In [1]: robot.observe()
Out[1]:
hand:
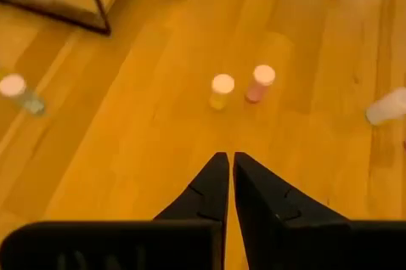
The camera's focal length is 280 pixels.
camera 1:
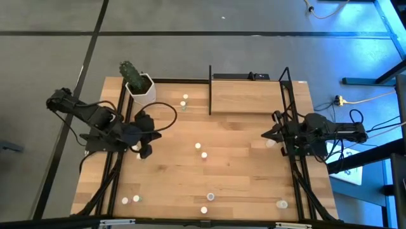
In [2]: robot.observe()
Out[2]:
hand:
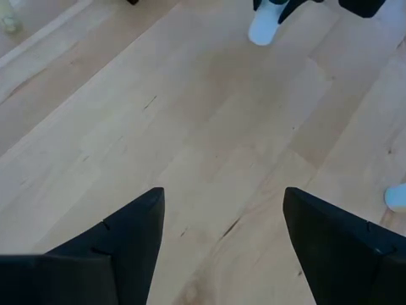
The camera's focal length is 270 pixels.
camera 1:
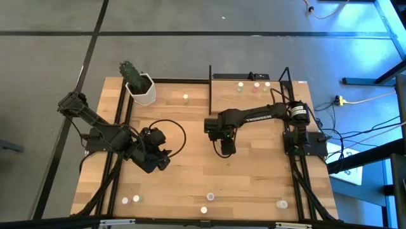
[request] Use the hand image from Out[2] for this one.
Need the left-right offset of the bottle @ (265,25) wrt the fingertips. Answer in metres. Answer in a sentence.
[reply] The TCP must translate sideways to align with the bottle @ (265,25), by 0.073 meters right.
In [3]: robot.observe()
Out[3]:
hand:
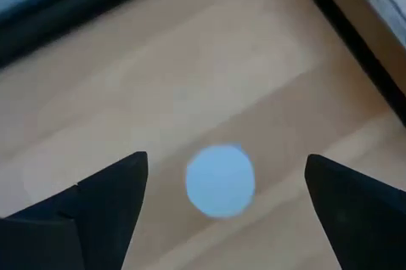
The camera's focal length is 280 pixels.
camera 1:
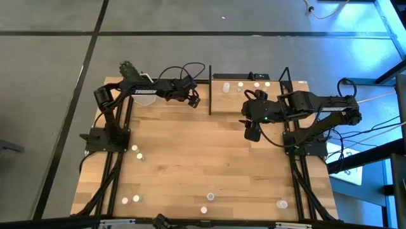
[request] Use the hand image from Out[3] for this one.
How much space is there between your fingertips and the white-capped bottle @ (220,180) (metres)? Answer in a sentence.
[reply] The white-capped bottle @ (220,180) is located 0.009 meters from the end effector's fingertips.
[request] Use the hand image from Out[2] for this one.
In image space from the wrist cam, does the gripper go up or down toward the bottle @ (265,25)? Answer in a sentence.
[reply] To face the bottle @ (265,25) head-on, the arm should shift in its camera frame up.
